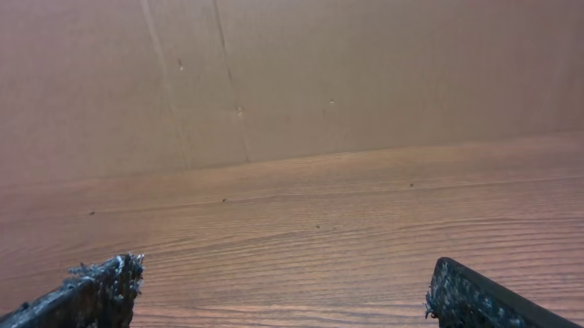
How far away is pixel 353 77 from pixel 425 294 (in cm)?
40.9

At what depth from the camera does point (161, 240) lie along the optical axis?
1.473ft

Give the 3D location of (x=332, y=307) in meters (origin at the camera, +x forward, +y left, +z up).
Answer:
(0.298, -0.043, -0.147)

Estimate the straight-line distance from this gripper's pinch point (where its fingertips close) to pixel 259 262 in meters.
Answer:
0.29

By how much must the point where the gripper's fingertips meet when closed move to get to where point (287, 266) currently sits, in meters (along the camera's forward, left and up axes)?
(0.264, 0.002, -0.092)

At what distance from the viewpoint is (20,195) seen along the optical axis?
0.71 metres

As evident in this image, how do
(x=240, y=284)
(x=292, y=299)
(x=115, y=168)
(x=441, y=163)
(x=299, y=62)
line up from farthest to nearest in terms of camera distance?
(x=115, y=168) → (x=299, y=62) → (x=441, y=163) → (x=240, y=284) → (x=292, y=299)

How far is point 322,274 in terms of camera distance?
33.8cm

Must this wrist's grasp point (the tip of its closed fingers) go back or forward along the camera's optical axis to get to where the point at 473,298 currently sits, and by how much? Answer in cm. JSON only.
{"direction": "back", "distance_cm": 2.1}

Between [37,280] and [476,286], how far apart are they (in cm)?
53.5

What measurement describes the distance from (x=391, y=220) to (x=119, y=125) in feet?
2.00

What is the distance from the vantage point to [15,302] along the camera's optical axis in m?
0.38

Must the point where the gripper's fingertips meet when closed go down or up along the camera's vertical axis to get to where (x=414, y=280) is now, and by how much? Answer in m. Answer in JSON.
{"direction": "down", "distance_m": 0.090}

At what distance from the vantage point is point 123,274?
0.09 meters

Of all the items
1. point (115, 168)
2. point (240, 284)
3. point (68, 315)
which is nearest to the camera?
point (68, 315)

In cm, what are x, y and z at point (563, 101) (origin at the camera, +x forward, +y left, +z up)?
(55.3, -51.6, 11.4)

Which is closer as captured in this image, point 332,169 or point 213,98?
point 332,169

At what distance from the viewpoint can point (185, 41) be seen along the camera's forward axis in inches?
22.81

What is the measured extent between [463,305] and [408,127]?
22.39 inches

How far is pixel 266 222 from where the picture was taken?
446 millimetres

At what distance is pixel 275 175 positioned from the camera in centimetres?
58.8

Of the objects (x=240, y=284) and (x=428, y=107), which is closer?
(x=240, y=284)

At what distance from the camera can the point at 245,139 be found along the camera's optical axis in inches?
25.59

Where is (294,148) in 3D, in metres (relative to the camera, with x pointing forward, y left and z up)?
(0.645, -0.010, 0.031)

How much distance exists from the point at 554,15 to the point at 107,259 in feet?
2.68

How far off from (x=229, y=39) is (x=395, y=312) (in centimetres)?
52.5
